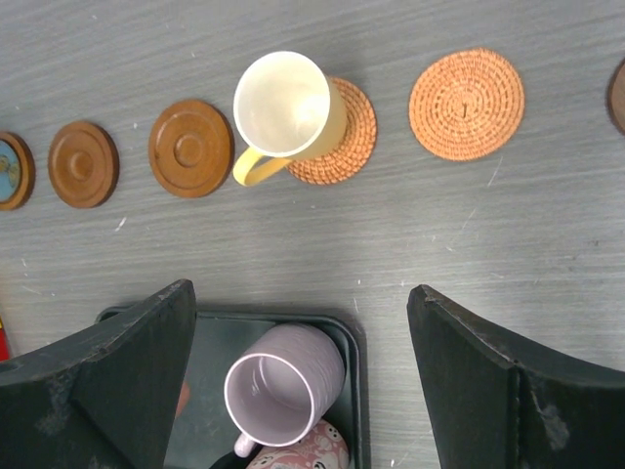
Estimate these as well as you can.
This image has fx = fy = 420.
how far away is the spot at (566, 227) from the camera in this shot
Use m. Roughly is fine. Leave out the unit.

0.37

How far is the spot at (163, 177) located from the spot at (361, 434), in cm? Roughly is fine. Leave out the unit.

36

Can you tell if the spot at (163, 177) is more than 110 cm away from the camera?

No.

